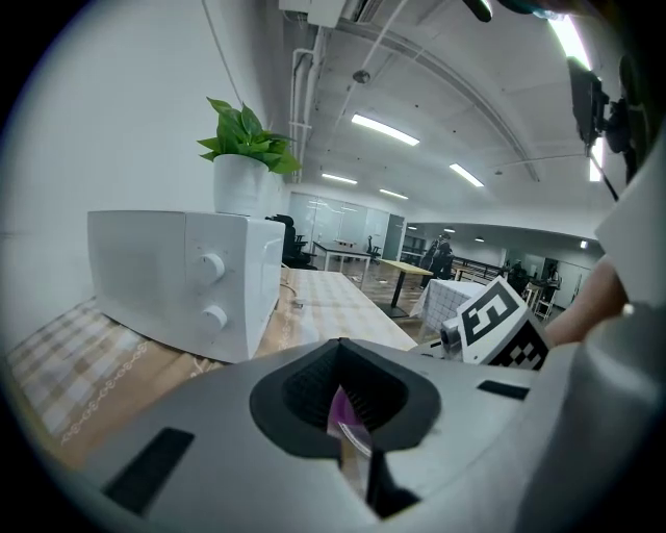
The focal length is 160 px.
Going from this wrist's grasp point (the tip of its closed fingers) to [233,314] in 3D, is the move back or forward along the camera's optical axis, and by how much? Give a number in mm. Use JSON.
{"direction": "forward", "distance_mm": 89}

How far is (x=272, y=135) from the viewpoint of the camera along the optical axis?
0.788 ft

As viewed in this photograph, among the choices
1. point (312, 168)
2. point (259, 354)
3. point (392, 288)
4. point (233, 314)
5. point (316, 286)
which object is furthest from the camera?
point (312, 168)

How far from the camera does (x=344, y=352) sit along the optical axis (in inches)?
3.73

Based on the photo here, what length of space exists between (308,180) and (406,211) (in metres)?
3.803

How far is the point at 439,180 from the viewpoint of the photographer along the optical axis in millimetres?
4202

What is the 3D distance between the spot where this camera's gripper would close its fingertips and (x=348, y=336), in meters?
0.305

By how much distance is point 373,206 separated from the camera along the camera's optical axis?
17.832ft

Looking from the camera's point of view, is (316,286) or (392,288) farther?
(392,288)

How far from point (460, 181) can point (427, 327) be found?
5.050m

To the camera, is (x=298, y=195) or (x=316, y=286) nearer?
(x=316, y=286)

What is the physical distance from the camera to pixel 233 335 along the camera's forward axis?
20.6 centimetres

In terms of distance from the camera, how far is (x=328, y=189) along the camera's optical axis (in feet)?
17.375

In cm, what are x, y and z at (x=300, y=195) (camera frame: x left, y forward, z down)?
(127.6, 530.7, -247.4)

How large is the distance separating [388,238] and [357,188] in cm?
214.7

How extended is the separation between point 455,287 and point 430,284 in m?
0.220

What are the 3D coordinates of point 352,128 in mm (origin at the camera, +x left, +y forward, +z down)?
(-386, 3009, -3185)

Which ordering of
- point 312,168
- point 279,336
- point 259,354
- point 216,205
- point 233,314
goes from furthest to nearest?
point 312,168 > point 279,336 > point 259,354 > point 216,205 > point 233,314

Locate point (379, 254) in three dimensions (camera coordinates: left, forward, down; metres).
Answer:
(-1.601, 5.655, -0.347)

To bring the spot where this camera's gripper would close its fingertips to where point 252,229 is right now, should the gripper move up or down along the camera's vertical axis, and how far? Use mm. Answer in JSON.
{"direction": "up", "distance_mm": 99}

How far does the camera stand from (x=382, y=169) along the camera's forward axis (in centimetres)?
462.6

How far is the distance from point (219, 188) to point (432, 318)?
1.539 metres

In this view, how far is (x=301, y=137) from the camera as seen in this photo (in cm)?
245.1

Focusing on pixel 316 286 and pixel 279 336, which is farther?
pixel 316 286

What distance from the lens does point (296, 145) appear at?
2721mm

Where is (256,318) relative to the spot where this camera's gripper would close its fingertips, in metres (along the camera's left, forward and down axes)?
(0.150, 0.146, 0.044)

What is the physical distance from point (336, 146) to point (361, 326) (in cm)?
492.0
